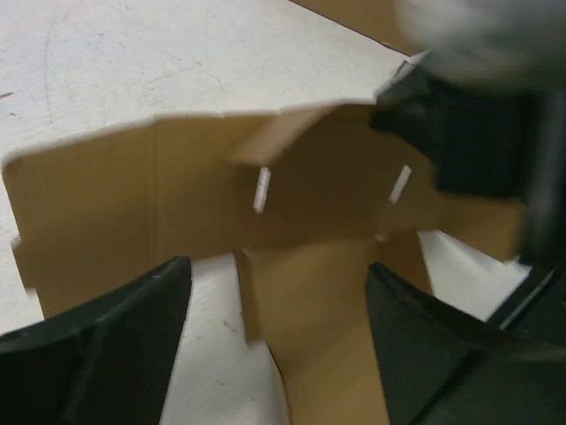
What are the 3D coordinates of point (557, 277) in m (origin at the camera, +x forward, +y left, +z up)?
(0.342, -0.253, -0.059)

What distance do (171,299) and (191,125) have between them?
92mm

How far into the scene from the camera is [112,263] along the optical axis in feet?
0.609

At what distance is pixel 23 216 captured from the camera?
0.160 m

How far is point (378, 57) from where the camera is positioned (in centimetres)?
39.4

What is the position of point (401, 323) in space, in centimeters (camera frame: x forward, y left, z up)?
(10.0, -3.2, -2.9)

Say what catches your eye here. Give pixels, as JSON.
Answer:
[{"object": "sheet", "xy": [302, 201]}]

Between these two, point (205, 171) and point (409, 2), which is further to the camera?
point (409, 2)

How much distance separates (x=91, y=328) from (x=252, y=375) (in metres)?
0.186

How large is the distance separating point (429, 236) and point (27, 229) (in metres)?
0.284

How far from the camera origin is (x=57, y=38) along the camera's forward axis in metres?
0.309

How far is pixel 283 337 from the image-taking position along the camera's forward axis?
0.851 feet

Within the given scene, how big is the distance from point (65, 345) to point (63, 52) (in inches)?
12.17

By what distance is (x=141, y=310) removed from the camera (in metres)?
0.103

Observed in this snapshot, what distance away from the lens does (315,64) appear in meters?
0.368

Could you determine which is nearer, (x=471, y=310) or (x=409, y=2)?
(x=471, y=310)

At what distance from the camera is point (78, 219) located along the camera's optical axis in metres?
0.171
